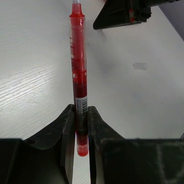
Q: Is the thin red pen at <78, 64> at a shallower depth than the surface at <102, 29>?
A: yep
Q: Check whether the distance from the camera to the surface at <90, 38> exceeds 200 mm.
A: yep
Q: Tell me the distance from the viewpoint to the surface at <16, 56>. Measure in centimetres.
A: It's about 29.8 cm away.
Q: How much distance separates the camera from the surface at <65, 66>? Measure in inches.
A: Close to 13.3 in.
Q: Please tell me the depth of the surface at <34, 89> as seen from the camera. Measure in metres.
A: It's about 0.291 m away.
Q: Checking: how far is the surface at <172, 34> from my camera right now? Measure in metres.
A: 0.604 m.
